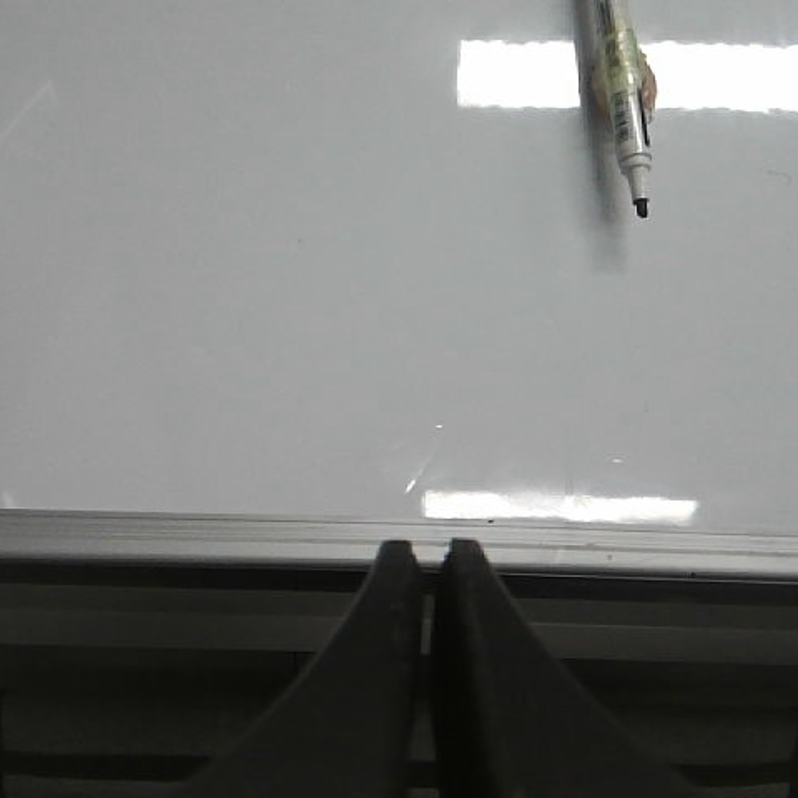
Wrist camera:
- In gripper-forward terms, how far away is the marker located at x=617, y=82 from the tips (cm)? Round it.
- Along where the gripper points, the separation between its tips and the marker located at x=617, y=82 is 28 centimeters.
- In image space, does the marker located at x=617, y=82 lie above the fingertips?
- Yes.
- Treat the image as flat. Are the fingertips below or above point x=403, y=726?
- In the image, the fingertips are above point x=403, y=726.
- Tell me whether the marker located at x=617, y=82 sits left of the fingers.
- No
